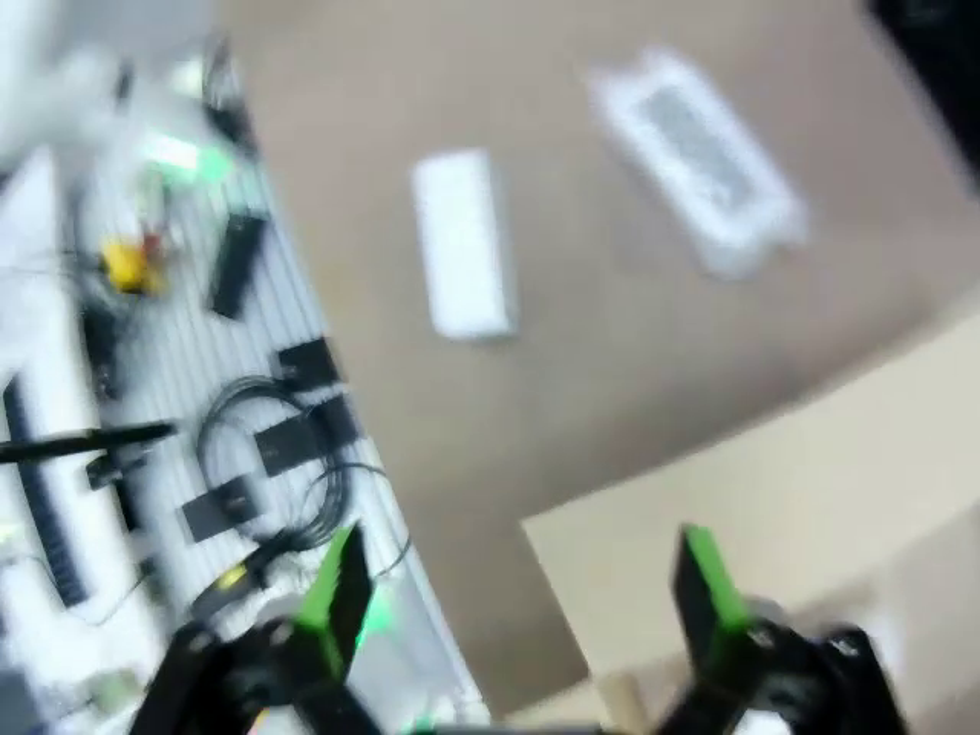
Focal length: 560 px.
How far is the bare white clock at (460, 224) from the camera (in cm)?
41.6
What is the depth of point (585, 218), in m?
0.427
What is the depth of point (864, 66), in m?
0.353
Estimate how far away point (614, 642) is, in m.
0.317
